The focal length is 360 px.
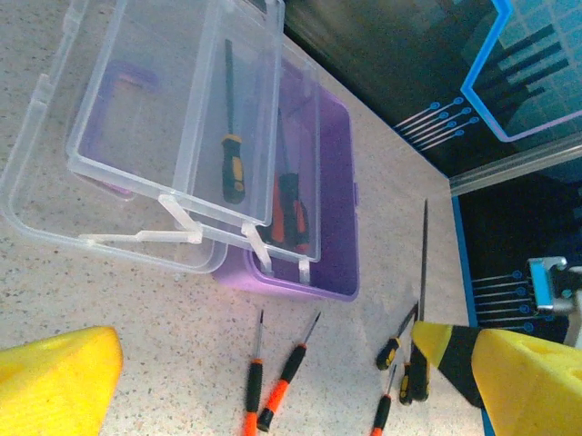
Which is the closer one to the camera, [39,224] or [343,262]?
[39,224]

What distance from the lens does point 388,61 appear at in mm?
618

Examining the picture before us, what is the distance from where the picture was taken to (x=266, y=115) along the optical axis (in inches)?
10.93

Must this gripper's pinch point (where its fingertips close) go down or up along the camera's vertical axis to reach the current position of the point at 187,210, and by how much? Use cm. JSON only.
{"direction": "up", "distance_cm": 3.9}

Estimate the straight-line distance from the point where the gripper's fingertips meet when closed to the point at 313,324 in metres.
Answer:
0.335

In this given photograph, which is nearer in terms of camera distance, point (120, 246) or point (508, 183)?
point (120, 246)

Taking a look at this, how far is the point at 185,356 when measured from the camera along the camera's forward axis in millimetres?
306

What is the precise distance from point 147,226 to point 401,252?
17.53 inches

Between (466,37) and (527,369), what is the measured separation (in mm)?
637

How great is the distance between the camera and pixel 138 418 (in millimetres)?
268

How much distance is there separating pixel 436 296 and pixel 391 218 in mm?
181

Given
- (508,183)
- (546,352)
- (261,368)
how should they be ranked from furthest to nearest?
(508,183) → (261,368) → (546,352)

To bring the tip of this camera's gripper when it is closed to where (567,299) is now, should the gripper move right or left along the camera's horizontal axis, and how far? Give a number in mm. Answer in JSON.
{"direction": "right", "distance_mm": 193}

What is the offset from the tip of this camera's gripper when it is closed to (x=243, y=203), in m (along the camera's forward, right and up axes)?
(0.152, -0.034, 0.044)

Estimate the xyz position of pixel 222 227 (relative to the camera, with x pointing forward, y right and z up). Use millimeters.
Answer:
(253, -49, -7)

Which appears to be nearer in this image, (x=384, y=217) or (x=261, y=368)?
(x=261, y=368)

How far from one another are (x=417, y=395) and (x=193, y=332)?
0.354m

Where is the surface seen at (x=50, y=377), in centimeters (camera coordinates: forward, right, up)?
(6.9, -4.7, -3.1)

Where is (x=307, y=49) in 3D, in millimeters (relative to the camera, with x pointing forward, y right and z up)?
(607, 29, 289)

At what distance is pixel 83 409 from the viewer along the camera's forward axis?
0.079 metres

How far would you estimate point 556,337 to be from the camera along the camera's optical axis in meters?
0.670

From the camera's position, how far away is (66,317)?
254 millimetres

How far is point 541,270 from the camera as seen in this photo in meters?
0.261

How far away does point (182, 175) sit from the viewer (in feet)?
0.681

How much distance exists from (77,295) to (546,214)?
866mm

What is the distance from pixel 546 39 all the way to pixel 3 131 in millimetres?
727

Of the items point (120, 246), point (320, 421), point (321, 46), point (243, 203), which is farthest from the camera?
point (321, 46)
